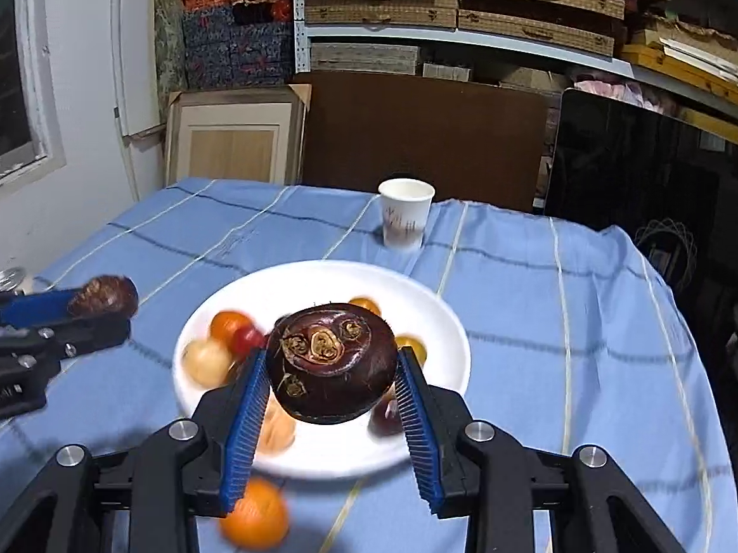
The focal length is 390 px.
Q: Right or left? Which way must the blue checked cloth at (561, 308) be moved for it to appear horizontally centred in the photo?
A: left
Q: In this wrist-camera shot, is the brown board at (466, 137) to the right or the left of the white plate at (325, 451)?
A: right
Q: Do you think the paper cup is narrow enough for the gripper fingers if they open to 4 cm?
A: nope
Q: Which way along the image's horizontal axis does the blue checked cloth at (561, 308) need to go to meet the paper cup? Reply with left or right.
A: left
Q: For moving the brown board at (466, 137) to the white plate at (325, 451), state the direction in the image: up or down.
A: down
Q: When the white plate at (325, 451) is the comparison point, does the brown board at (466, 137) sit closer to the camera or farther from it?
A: farther
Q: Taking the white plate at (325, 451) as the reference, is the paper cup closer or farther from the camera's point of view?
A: farther
